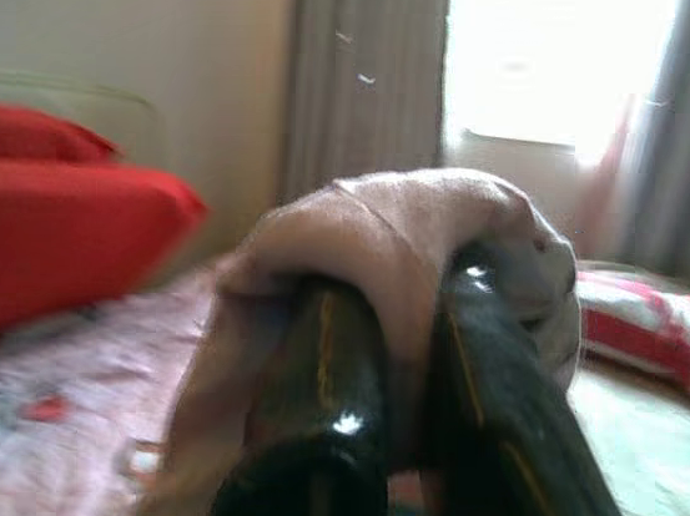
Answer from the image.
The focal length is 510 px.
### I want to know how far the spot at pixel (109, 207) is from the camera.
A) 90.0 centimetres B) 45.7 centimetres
A) 90.0 centimetres

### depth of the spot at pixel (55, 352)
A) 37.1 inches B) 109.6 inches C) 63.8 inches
A) 37.1 inches

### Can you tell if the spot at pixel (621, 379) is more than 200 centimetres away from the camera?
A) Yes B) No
B) No

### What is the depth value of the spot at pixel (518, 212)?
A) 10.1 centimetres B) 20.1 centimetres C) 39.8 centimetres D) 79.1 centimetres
A) 10.1 centimetres

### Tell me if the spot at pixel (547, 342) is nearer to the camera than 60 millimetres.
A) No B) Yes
A) No

